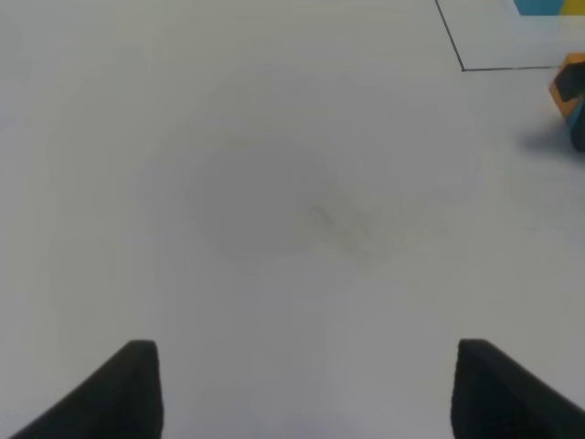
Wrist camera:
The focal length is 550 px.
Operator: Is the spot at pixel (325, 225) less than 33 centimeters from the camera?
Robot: no
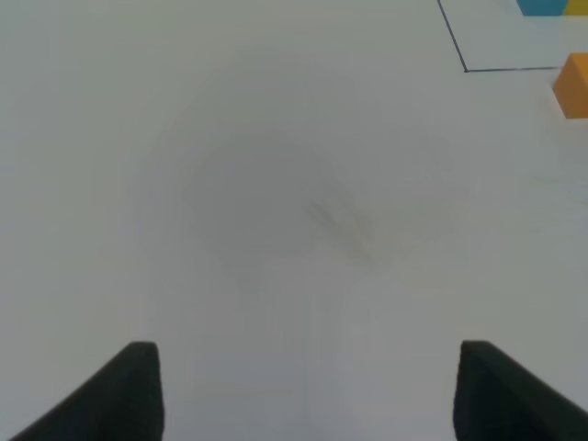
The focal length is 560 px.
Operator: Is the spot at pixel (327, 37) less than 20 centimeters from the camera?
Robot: no
